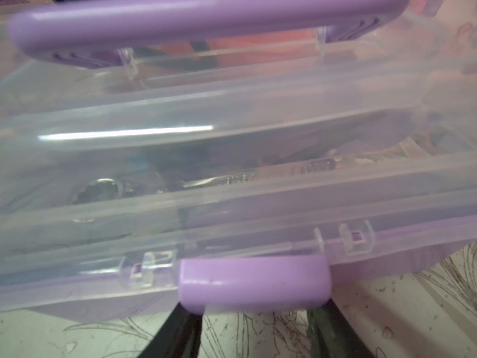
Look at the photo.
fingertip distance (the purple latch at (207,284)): 41 mm.
